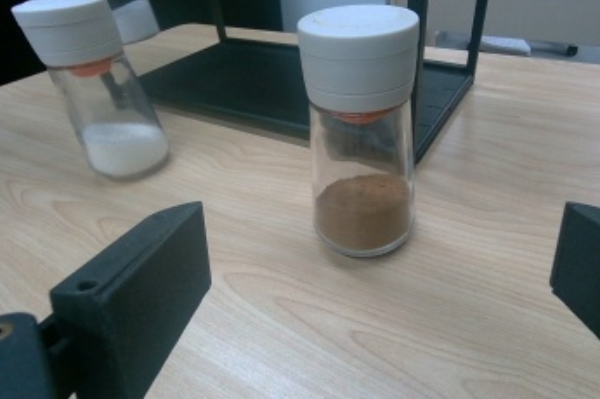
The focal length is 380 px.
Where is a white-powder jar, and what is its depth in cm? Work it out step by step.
Location: (101, 87)
Edges: (62, 99), (131, 64)
Apparent size = sqrt((131 - 62)**2 + (99 - 64)**2) = 77 px
Actual size ~ 4.9 cm
Distance from the camera = focal length * actual size / apparent size = 380 * 4.9 / 77 = 24.2 cm
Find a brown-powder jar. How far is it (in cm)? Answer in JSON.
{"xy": [361, 130], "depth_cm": 16.5}
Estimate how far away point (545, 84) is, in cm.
38.8
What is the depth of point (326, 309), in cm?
18.8
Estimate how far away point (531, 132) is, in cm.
31.2
